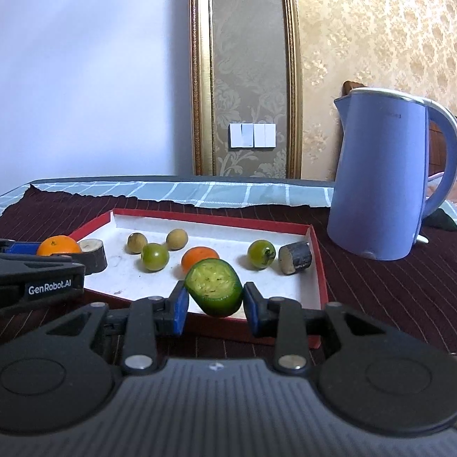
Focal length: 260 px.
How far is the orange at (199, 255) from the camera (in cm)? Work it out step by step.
Actual span ≈ 3.9 cm
Edges: (181, 264), (213, 249)
Apparent span = √((213 − 181)² + (264 − 249)²) = 35 px
Depth = focal length × actual span / apparent span = 260 × 3.9 / 35 = 29.0 cm
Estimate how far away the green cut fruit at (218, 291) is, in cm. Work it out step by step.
Actual span ≈ 3.4 cm
Edges: (198, 262), (233, 313)
Apparent span = √((233 − 198)² + (313 − 262)²) = 62 px
Depth = focal length × actual span / apparent span = 260 × 3.4 / 62 = 14.3 cm
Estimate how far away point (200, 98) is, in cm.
83.2
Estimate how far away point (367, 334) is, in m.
0.068
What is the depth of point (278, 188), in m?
0.586
